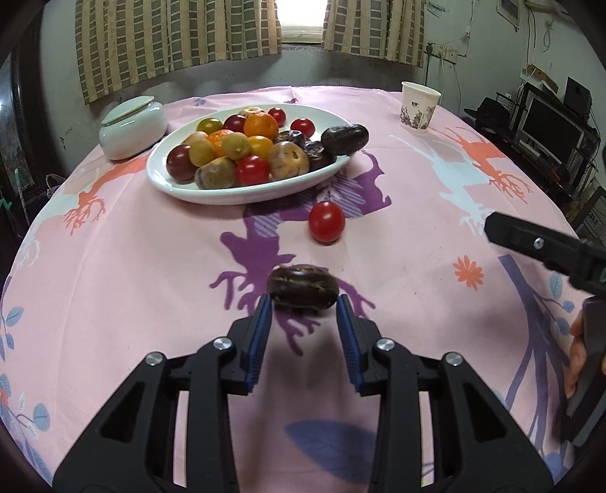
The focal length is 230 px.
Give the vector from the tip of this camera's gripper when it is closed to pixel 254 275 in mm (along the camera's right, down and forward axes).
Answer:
(-33, -10, 29)

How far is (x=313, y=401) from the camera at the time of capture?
0.348 feet

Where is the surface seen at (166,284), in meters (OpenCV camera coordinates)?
(-0.102, 0.033, 0.151)

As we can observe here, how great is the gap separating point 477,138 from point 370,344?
48.8 cm

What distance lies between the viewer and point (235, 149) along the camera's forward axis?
0.186 meters

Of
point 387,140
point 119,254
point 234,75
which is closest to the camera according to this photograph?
point 119,254

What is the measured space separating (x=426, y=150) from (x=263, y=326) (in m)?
0.337

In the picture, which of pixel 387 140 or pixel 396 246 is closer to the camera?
pixel 396 246

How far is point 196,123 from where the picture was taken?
296 mm

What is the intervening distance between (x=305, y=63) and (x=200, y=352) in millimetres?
1071

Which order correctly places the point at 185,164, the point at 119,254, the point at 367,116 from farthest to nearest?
the point at 367,116, the point at 185,164, the point at 119,254

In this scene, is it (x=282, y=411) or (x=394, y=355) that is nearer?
(x=394, y=355)

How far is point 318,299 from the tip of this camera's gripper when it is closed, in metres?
0.015

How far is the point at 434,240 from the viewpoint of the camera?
183 millimetres

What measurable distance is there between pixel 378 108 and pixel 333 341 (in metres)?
0.459

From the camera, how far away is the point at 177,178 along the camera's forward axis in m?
0.213

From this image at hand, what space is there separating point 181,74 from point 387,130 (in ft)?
3.008

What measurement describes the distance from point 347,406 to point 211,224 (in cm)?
17.2

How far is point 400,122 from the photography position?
363 millimetres

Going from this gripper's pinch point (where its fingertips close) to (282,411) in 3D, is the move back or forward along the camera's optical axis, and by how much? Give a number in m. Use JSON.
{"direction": "back", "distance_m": 0.029}

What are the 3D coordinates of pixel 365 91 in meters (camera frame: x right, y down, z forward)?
(0.159, -0.377, 0.487)

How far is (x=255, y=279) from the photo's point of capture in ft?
0.517

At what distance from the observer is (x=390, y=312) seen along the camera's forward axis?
0.142 meters

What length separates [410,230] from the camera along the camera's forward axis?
0.627 ft

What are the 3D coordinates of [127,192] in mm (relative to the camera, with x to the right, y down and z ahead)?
(-219, -60, 226)

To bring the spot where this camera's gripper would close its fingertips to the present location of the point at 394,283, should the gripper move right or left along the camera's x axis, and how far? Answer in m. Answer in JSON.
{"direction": "right", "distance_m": 0.066}

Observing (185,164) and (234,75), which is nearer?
(185,164)
